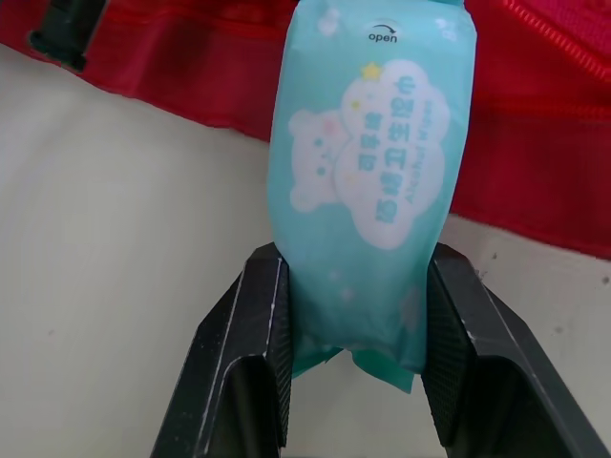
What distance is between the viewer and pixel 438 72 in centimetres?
7.3

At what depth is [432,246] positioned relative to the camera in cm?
7.2

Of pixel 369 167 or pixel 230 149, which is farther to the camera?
pixel 230 149

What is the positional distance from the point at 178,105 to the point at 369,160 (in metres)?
0.110

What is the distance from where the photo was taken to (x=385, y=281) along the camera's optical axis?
0.070 m

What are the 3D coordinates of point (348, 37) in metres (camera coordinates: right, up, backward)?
(0.008, 0.038, -0.075)

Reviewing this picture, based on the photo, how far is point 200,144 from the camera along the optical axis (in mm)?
147

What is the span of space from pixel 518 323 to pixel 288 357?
0.041m

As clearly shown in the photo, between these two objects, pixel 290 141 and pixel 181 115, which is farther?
pixel 181 115

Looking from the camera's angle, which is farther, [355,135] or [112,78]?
[112,78]

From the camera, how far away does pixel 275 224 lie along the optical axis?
0.250ft

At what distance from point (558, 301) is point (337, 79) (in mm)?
89

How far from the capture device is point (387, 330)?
72mm

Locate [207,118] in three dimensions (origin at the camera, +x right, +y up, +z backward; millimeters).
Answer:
(-39, 43, -147)

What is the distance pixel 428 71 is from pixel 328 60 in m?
0.020

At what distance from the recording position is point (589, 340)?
10.2cm

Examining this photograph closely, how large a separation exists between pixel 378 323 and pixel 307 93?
48 millimetres

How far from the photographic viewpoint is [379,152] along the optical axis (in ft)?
0.230

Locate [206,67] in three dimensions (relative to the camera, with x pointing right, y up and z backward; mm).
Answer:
(-41, 65, -151)

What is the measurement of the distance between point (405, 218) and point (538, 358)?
0.031 m

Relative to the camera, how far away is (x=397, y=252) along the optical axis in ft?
0.227
